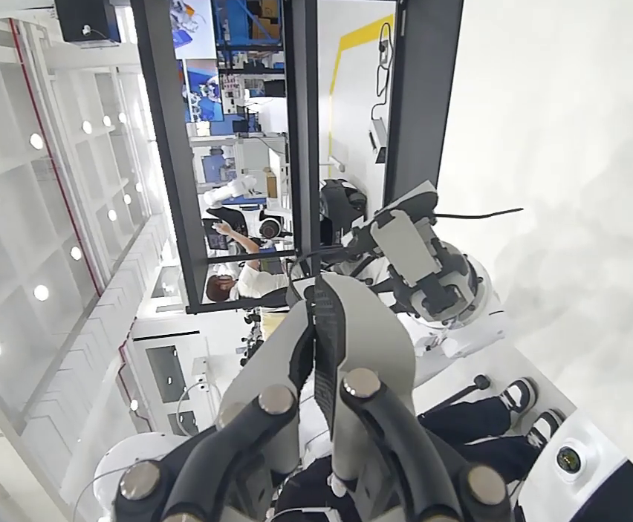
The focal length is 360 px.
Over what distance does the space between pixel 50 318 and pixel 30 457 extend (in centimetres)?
161.7

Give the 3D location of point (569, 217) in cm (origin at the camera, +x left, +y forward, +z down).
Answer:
(-24.4, 33.7, -4.0)

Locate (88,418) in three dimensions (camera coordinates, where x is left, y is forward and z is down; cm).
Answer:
(255.9, 390.2, 178.2)

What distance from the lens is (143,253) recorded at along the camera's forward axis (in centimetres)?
527.2

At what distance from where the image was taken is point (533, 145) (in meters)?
0.373

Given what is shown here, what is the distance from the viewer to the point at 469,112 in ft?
1.548

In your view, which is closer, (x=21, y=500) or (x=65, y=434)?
(x=21, y=500)

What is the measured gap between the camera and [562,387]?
0.363m

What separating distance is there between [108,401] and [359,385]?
17.395 ft

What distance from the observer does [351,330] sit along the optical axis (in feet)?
0.312

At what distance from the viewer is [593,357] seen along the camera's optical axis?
32.2 cm

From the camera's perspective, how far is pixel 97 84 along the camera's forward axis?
4.916 m

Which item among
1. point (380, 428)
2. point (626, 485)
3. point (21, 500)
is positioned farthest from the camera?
point (21, 500)

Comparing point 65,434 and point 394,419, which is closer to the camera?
point 394,419

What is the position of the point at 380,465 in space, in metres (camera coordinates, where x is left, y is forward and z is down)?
(-0.013, 0.075, 0.045)

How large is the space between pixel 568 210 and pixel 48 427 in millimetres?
4413

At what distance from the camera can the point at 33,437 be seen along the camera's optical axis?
3.097m

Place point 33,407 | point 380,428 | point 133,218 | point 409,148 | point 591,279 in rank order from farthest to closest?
1. point 133,218
2. point 33,407
3. point 409,148
4. point 591,279
5. point 380,428

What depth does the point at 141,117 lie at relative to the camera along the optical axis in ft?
16.911

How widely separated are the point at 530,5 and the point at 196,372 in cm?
536.0

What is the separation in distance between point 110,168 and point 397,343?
19.652 ft

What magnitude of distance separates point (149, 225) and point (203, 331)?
196.2cm

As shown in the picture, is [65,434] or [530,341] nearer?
[530,341]
